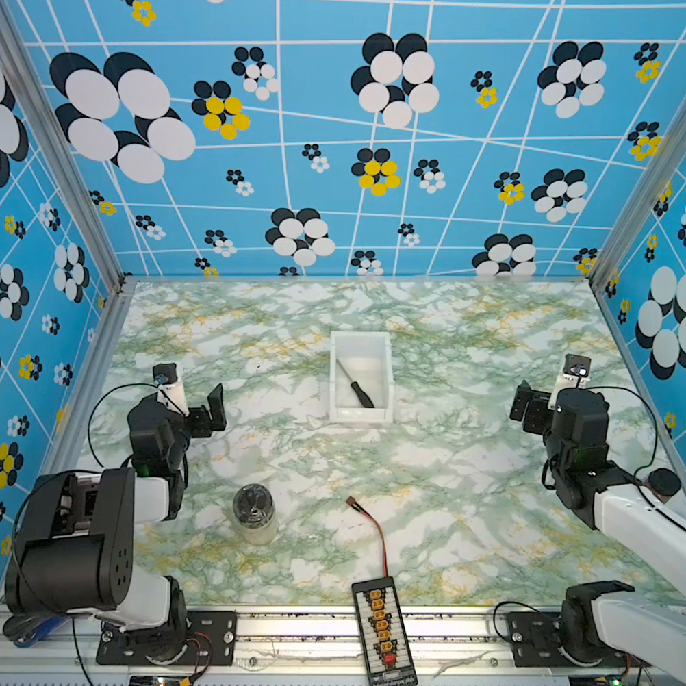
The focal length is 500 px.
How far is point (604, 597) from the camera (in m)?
0.637
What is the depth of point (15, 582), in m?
0.438
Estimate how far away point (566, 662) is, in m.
0.724
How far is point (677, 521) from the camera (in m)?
0.533
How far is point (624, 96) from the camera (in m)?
0.920
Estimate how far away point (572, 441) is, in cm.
68.1
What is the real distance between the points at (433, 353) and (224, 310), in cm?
48.1
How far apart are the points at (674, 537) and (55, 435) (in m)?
1.034
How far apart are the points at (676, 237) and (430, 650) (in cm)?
88.0
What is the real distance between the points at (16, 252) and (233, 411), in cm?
48.2
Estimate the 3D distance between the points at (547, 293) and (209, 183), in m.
0.813
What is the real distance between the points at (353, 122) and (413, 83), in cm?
12.7
